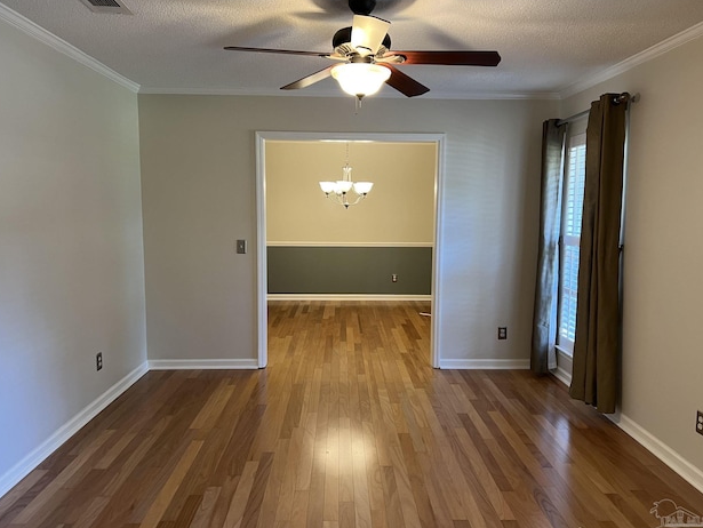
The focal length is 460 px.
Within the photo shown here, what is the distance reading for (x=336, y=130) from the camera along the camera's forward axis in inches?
151

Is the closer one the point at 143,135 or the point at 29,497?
the point at 29,497

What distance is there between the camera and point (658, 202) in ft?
8.59

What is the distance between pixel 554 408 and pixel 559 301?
3.08 feet

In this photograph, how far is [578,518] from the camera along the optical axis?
2.08 m

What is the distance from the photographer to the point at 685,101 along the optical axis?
2433 mm

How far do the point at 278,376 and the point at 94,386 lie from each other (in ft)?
4.46

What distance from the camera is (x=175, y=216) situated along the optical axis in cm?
386

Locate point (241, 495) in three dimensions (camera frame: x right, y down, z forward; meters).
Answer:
(-0.54, 1.13, 2.23)

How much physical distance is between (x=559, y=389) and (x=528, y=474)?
139 cm

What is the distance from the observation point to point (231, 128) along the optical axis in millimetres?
3796

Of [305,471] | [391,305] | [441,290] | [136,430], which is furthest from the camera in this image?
[391,305]

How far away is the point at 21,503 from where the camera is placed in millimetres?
2152

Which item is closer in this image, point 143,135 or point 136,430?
point 136,430

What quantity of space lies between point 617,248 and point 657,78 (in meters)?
1.00

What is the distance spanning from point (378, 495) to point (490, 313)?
2.25 metres

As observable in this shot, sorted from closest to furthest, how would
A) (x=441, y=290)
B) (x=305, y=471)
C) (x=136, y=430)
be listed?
(x=305, y=471), (x=136, y=430), (x=441, y=290)

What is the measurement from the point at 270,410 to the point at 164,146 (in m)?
2.31

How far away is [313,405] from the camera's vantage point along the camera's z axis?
3280 mm

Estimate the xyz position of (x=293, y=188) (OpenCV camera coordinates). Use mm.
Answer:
(-888, -1157, 6947)

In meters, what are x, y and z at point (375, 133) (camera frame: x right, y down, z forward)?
(0.20, -1.10, 3.85)

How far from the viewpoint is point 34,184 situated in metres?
2.44

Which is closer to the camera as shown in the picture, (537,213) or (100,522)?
(100,522)
